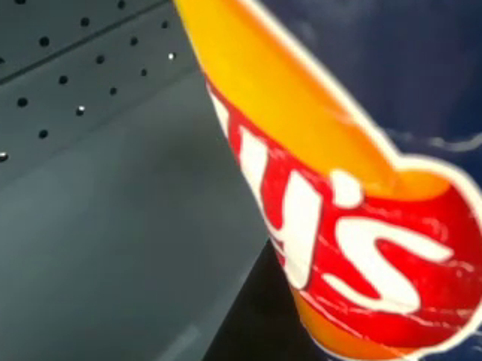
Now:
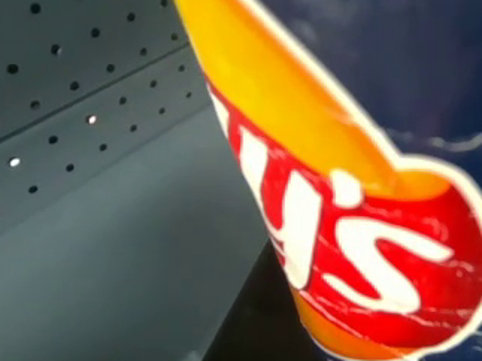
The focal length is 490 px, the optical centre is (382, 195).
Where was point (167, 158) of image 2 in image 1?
[152, 124]
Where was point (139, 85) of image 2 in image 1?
[118, 43]
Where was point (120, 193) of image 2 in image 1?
[100, 161]
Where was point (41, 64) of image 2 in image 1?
[4, 16]
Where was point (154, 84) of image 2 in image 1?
[135, 41]
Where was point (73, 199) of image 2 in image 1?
[49, 168]
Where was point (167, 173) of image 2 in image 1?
[152, 140]
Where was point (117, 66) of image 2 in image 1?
[92, 20]
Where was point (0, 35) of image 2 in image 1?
out of view
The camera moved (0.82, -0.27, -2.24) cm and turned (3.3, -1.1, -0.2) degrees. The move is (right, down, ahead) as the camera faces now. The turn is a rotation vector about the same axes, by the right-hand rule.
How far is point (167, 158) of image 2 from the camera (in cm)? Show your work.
Same point in image 1: (152, 124)
Lens distortion: small
Corrected for the turn = (152, 124) rotated by (-3.3, 1.1, 0.2) degrees = (165, 152)
Shift in y = 152 - 158 = -6 px, too small to triangulate
Depth by eye: about 35.8 cm
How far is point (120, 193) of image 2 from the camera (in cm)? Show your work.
Same point in image 1: (100, 161)
Lens distortion: small
Corrected for the turn = (100, 161) rotated by (-3.3, 1.1, 0.2) degrees = (113, 189)
Shift in x = 113 - 120 = -7 px, too small to triangulate
Depth by eye: about 33.7 cm
